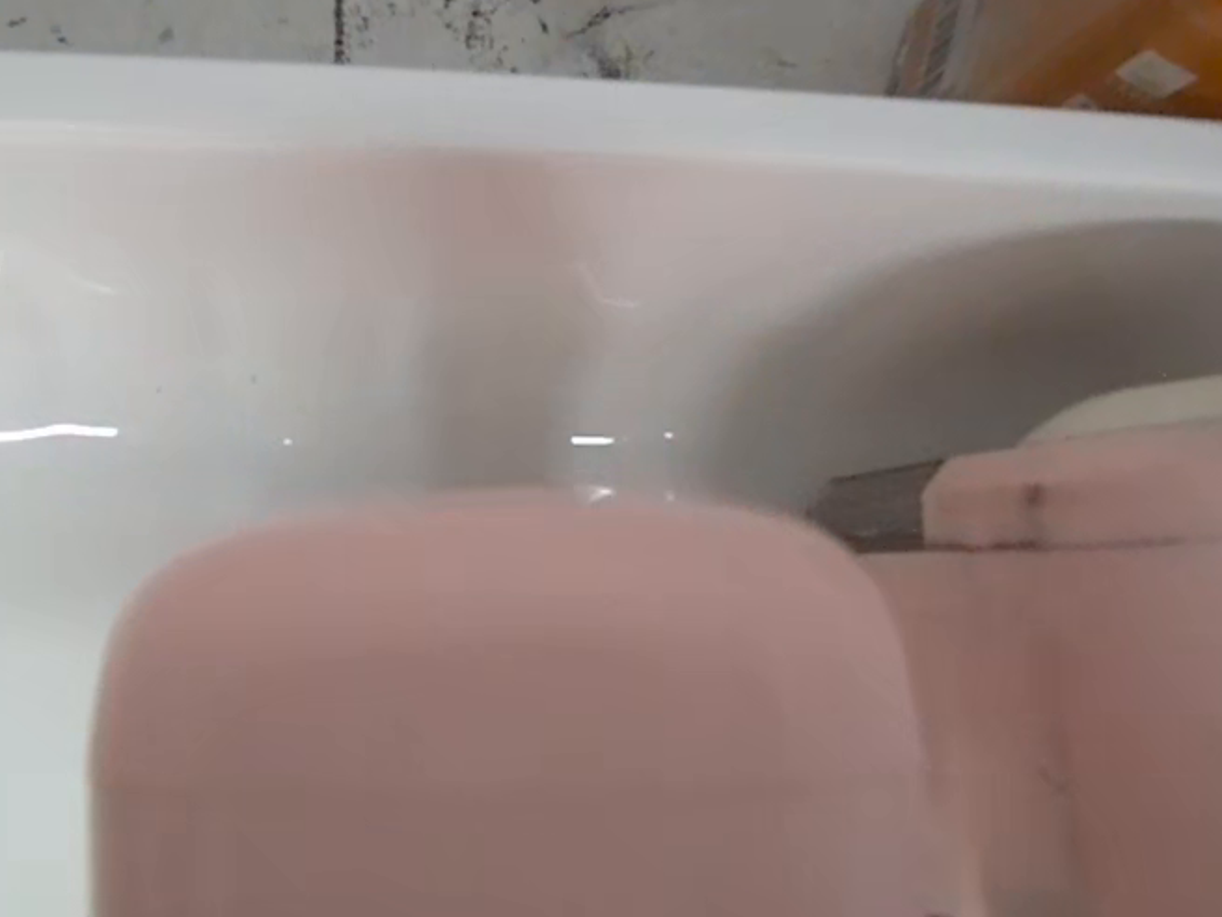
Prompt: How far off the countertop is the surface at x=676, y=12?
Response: Its height is 0 mm.

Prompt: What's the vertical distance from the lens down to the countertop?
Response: It's 190 mm up.

